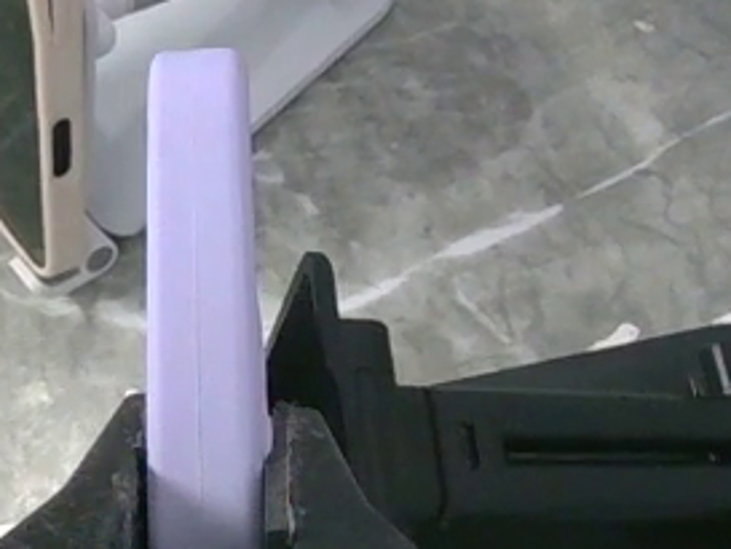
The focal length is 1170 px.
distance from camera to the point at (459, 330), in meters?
I'd say 0.294 meters.
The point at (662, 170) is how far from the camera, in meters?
I'd estimate 0.296 meters.
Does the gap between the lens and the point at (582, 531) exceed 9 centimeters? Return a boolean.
true
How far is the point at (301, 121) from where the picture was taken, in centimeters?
Its depth is about 33.2 centimeters.
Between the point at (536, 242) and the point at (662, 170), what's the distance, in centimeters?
Just about 3.6 centimeters.
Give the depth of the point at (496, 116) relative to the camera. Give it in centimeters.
Close to 31.6 centimeters.
